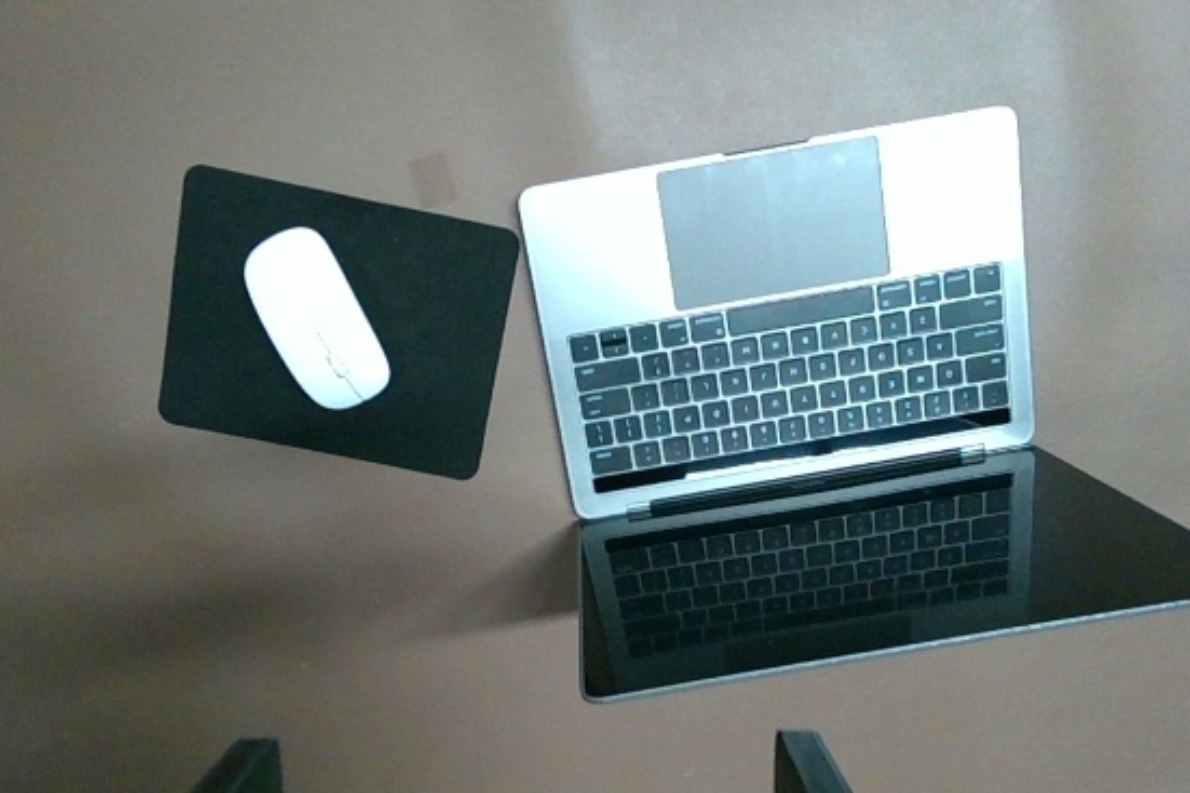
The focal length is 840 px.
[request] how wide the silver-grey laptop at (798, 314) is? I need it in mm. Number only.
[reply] 210
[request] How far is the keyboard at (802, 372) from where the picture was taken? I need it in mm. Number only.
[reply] 527
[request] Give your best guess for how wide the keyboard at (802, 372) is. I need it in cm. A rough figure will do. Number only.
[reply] 9
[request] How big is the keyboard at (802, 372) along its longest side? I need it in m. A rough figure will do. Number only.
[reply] 0.27
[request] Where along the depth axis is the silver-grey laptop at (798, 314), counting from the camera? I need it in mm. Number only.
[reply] 519
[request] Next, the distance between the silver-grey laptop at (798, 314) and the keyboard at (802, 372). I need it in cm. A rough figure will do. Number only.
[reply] 4
